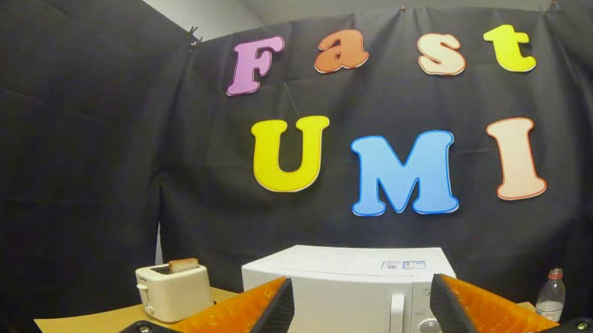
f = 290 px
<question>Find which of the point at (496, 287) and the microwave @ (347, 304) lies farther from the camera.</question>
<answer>point at (496, 287)</answer>
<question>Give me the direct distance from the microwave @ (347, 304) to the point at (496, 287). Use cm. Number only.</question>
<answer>46.8</answer>
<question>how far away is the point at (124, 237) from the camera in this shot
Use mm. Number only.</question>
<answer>886</answer>
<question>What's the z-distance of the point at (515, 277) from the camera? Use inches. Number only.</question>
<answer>20.5</answer>
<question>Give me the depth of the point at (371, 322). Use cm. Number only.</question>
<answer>37.2</answer>
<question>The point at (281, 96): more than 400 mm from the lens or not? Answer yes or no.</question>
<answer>Yes.</answer>
